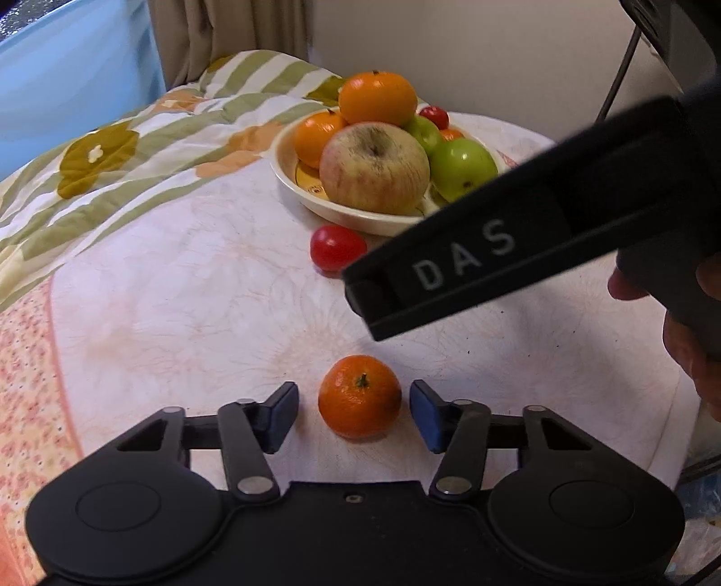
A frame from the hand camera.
The small mandarin at (359, 396) has a depth from the camera of 0.14 meters.
The white cloth at (180, 293) has a depth from the camera of 0.20 meters.
The red plum at (338, 247) has a depth from the camera of 0.20 meters.
The physical width of the small mandarin at (359, 396) comes out to 0.04 meters.
A straight line from the white cloth at (180, 293) to the small mandarin at (359, 396) would be 0.14 meters long.
